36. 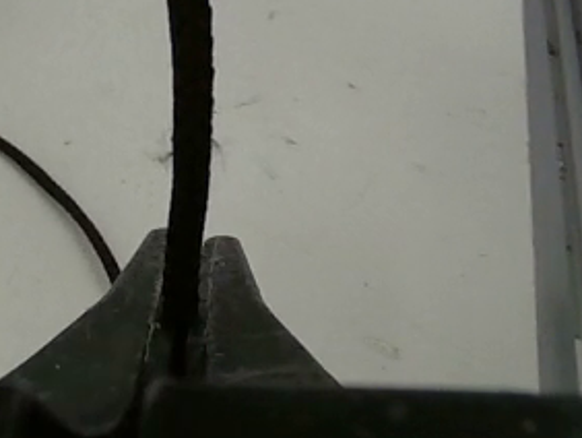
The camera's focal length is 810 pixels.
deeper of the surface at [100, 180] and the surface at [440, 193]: surface at [440, 193]
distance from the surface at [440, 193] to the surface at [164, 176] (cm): 11.5
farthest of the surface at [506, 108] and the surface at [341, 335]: surface at [506, 108]
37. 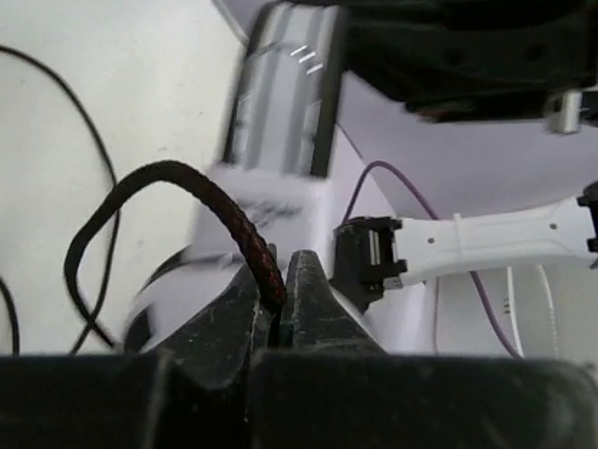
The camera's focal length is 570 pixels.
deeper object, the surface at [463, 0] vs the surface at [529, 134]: surface at [529, 134]
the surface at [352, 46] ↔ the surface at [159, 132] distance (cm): 35.8
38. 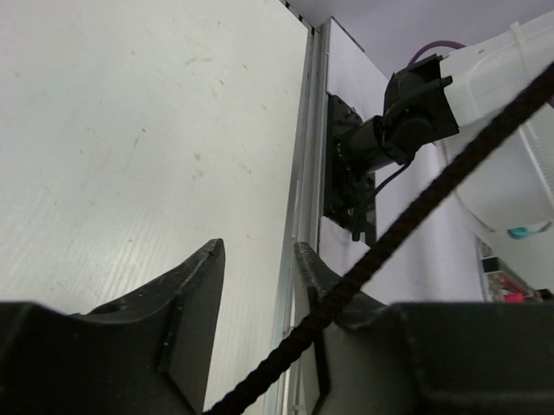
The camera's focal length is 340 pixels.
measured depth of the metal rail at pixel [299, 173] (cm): 38.3
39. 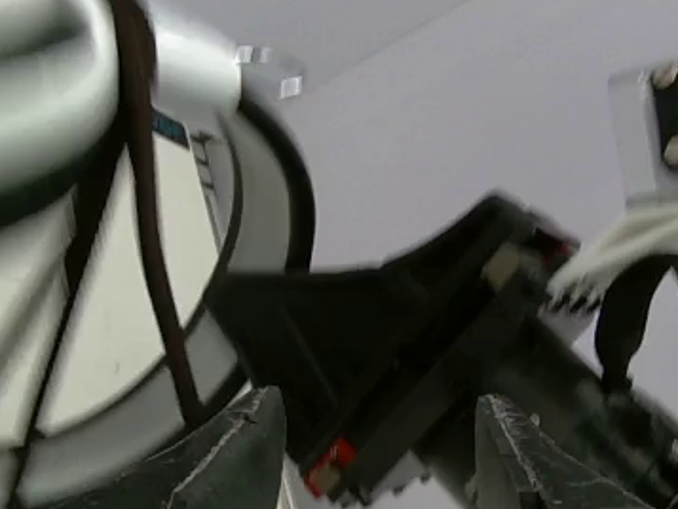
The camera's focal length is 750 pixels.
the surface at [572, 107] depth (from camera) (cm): 69.0
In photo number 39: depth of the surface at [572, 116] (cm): 68.9
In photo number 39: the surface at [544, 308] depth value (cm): 18.9
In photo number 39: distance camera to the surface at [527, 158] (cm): 70.1
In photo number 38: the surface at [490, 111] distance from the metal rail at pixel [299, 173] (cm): 19.8
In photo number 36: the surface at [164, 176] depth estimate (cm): 30.3
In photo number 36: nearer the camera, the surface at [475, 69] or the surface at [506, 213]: surface at [506, 213]
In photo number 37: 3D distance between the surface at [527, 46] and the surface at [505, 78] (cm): 1.4
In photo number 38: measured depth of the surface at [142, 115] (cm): 26.7
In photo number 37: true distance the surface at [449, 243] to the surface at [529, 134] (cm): 31.9
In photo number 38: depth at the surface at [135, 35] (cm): 28.9
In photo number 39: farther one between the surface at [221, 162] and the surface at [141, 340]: surface at [221, 162]
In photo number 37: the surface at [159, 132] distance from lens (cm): 56.5
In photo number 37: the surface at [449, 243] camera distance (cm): 57.3
